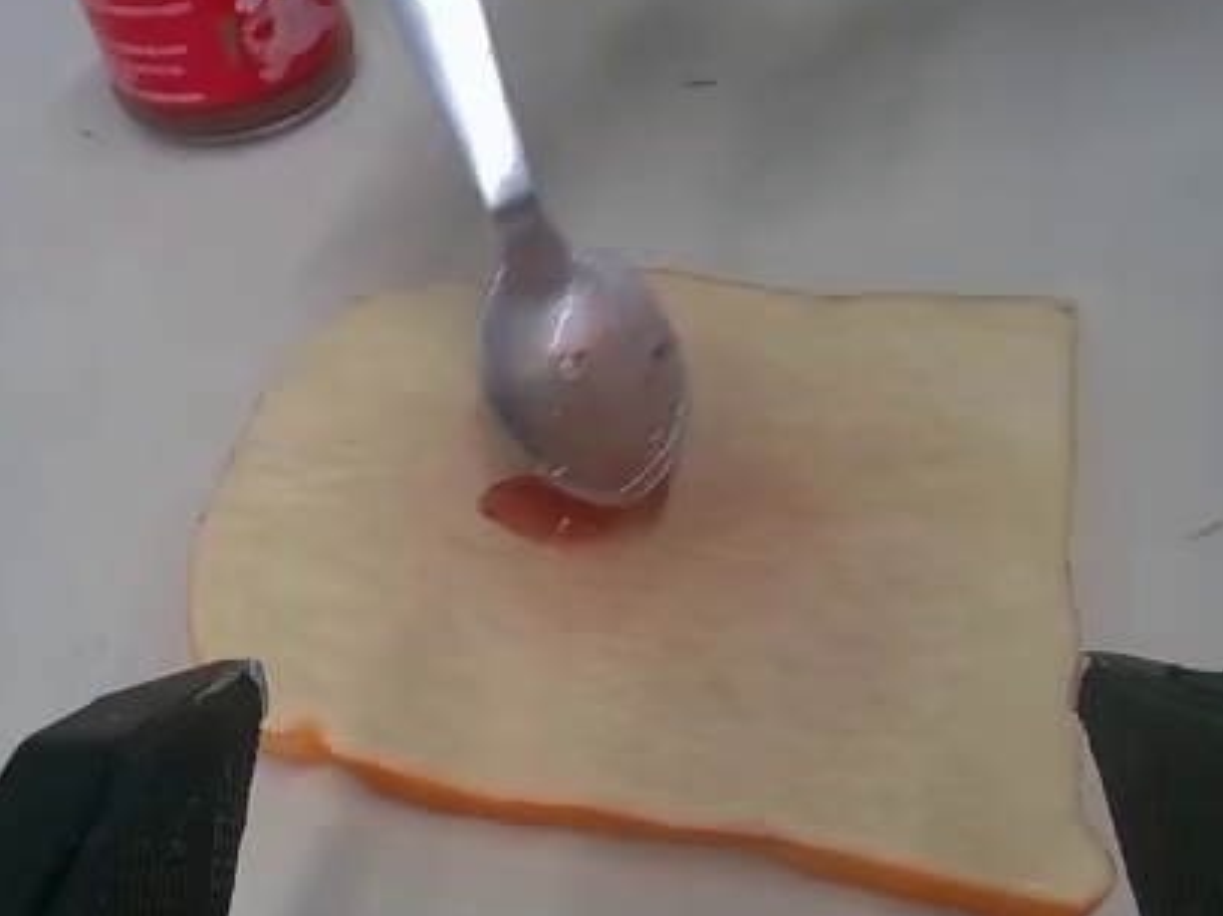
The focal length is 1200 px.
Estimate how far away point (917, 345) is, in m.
0.203
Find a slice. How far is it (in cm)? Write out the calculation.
Position in the image: (808, 673)
Edges: (194, 556), (1071, 615)
Size in the image = √((1071 - 194)² + (615 - 556)²) = 879 px
Actual size ≈ 13.4 cm
Distance from the camera = focal length × actual size / size in the image = 1200 × 13.4 / 879 = 18.3 cm
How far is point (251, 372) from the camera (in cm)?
23.0
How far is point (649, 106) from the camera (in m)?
0.271
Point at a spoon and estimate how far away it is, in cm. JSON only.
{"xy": [582, 375], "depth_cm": 15.5}
